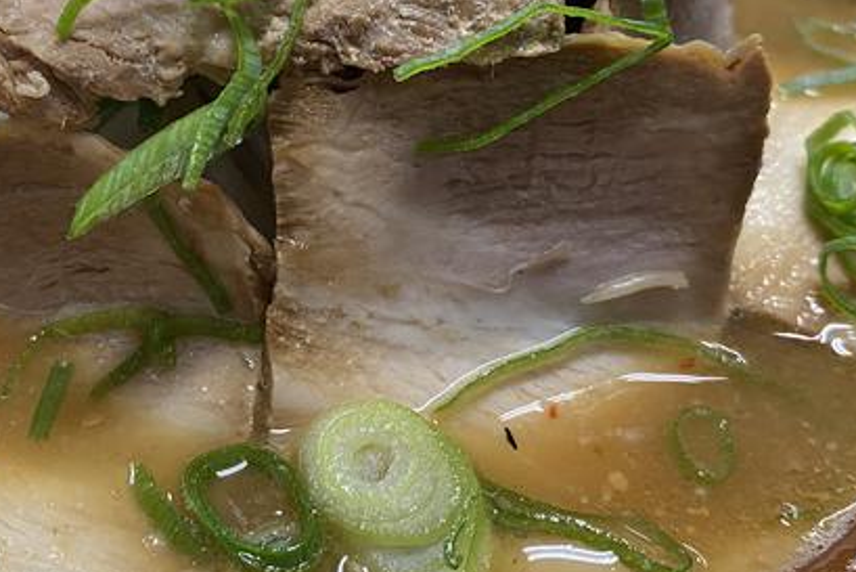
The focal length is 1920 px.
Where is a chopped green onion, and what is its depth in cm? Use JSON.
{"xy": [576, 346], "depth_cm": 24.5}
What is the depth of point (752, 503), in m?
0.233
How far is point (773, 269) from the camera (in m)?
0.260
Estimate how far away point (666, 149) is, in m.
0.234
